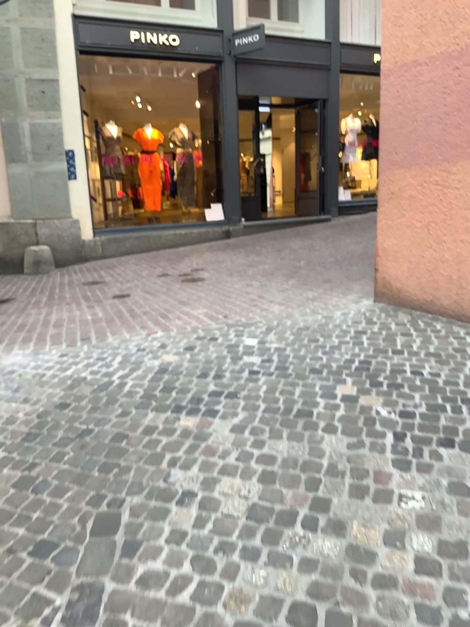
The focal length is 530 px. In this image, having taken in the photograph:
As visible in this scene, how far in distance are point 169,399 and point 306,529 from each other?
1237 millimetres

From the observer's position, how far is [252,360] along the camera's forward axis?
3436 mm

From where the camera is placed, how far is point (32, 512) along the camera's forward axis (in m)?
2.18

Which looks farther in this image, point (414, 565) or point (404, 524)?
point (404, 524)

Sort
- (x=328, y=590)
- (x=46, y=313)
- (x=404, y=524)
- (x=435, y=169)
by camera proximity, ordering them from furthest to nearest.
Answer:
(x=46, y=313), (x=435, y=169), (x=404, y=524), (x=328, y=590)

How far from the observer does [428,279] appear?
403 cm

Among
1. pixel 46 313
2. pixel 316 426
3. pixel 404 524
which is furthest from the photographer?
pixel 46 313

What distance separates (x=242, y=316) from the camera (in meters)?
4.32

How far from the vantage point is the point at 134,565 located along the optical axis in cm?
188

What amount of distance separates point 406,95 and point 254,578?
11.5 ft

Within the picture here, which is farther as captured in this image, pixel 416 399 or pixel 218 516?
pixel 416 399

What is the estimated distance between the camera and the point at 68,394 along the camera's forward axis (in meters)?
3.12

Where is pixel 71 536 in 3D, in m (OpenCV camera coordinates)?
(-0.63, 0.89, 2.04)

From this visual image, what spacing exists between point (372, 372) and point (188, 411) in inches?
44.3

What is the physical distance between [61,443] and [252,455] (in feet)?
3.17

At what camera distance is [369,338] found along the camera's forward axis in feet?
12.1

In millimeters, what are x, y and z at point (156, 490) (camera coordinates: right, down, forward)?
(-331, 786, 2266)

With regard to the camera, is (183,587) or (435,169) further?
(435,169)

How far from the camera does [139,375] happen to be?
3316 mm

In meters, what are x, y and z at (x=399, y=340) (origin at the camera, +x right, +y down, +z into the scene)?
(1.12, 0.23, 3.59)

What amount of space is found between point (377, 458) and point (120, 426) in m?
1.30

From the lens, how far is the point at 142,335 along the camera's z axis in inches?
157

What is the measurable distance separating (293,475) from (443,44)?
3.11 m
